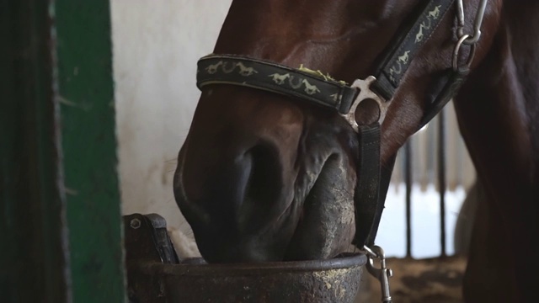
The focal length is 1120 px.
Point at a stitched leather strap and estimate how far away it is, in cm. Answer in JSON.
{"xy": [274, 80], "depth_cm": 105.5}
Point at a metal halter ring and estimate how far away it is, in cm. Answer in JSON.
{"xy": [458, 52], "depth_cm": 118.0}
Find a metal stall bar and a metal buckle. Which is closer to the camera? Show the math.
Metal stall bar: at (441, 179), depth ≈ 229.8 cm
Metal buckle: at (364, 97), depth ≈ 110.0 cm
Compare the depths: 110.0 < 229.8
Closer to the camera: metal buckle
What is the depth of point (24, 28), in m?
0.709
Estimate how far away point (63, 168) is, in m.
0.710
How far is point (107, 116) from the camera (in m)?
0.724
